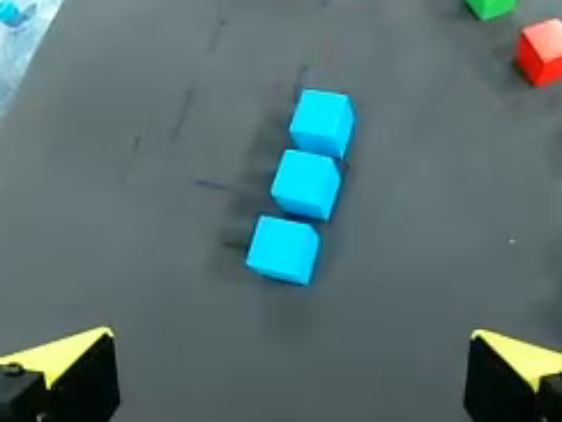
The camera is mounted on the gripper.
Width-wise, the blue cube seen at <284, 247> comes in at 0.03 meters.
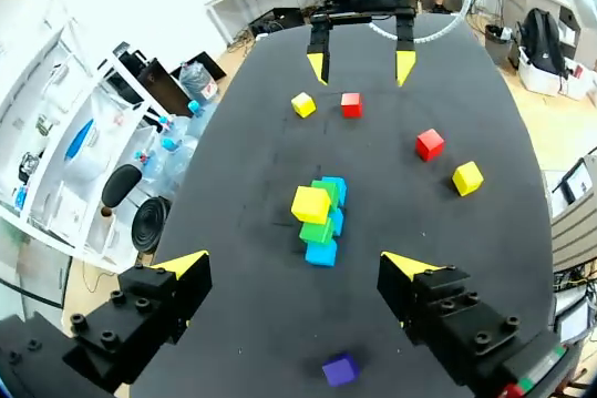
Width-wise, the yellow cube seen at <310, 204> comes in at 0.04 meters.
